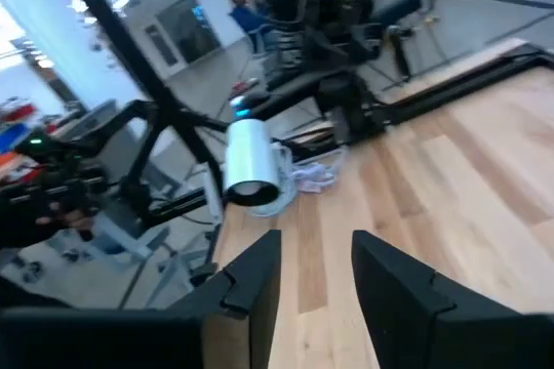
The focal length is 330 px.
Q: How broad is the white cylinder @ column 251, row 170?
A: 9.5 cm
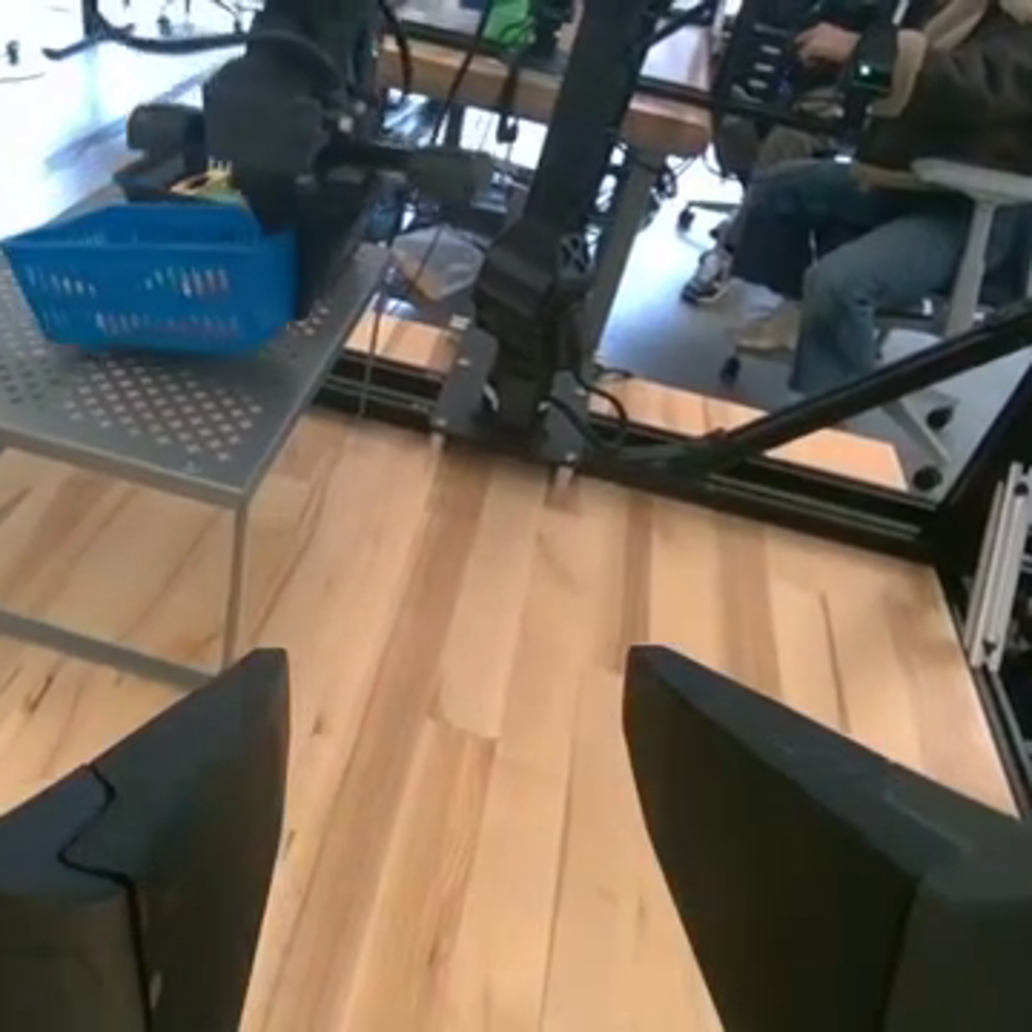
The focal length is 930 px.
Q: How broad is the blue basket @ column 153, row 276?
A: 8.2 cm
